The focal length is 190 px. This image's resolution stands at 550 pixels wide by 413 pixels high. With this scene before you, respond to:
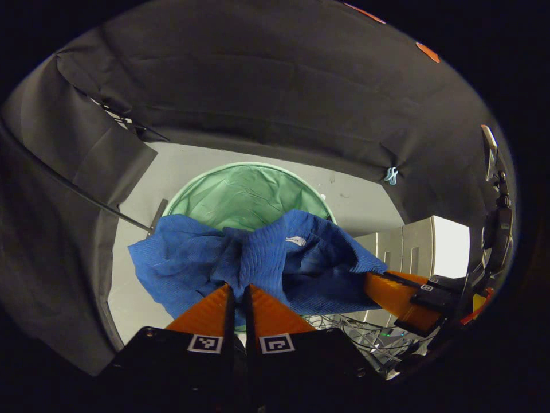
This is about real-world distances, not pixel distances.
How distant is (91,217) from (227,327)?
0.744 meters

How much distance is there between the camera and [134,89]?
13.43 inches

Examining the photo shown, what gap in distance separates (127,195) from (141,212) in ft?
0.398

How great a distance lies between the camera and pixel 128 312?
0.441 metres

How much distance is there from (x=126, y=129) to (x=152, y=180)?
11.08 inches

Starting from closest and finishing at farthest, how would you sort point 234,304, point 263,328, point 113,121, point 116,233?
point 263,328, point 234,304, point 113,121, point 116,233

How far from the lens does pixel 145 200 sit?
61.6 cm

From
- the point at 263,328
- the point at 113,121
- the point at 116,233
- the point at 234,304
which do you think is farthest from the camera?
the point at 116,233

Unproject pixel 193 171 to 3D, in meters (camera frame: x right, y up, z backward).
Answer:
(-0.342, 0.175, -0.716)

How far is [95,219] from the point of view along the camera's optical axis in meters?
0.452

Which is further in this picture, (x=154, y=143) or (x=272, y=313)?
(x=154, y=143)

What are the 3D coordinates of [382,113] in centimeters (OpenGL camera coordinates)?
(40.2, 36.6, -48.8)

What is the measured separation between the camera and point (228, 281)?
14.6 cm

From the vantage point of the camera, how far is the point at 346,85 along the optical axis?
15.63 inches

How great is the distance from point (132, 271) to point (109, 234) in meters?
0.210

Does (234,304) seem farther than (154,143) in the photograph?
No

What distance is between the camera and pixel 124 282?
48.7 cm

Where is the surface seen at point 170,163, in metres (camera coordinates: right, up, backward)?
(-0.454, 0.223, -0.695)

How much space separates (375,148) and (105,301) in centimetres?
138.3

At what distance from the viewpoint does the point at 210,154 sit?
2.513ft

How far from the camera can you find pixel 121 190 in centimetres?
54.9

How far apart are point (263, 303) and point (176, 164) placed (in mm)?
781
